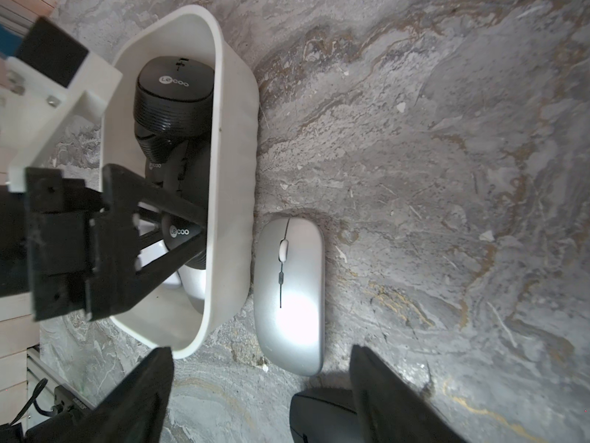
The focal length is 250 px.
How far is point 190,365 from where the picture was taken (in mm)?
260

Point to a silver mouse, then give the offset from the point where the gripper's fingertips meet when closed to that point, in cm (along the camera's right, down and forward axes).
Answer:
[289,296], offset (0.7, 0.0, 8.4)

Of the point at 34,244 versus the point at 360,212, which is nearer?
the point at 34,244

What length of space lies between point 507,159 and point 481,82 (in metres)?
0.043

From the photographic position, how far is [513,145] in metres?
0.147

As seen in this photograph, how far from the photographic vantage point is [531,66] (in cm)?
14.4

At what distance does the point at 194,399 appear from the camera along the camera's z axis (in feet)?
0.847

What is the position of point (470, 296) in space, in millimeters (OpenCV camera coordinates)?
(98, 39, 155)

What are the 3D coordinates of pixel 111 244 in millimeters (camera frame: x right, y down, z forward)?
(-87, 10, 107)

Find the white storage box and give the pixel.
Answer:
(233,192)

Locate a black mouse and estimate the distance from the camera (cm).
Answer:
[322,414], 17.0 cm

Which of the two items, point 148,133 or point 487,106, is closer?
point 487,106

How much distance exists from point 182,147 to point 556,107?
24.0 centimetres

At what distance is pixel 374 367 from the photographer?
0.083m

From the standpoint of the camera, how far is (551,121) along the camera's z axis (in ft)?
0.463

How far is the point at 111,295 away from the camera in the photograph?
0.356 feet

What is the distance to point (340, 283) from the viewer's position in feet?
0.616

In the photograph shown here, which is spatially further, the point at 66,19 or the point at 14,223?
the point at 66,19

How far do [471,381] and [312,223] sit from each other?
12.4 centimetres

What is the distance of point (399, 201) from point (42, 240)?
7.65 inches
